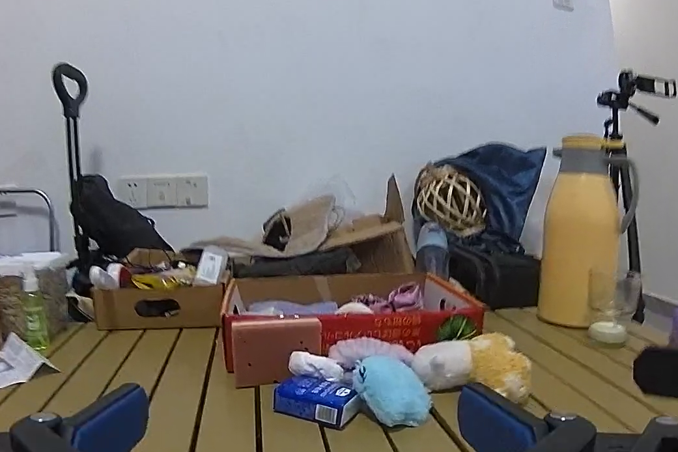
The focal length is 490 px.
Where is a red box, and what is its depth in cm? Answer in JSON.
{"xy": [461, 321], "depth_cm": 57.4}
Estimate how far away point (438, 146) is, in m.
1.327
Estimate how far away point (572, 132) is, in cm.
136.0
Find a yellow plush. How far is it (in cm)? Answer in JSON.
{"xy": [503, 365], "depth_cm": 45.4}
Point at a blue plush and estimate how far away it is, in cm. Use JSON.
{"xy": [392, 391], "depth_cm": 43.3}
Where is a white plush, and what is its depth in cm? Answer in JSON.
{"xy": [444, 358], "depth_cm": 49.1}
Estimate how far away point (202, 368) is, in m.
0.579
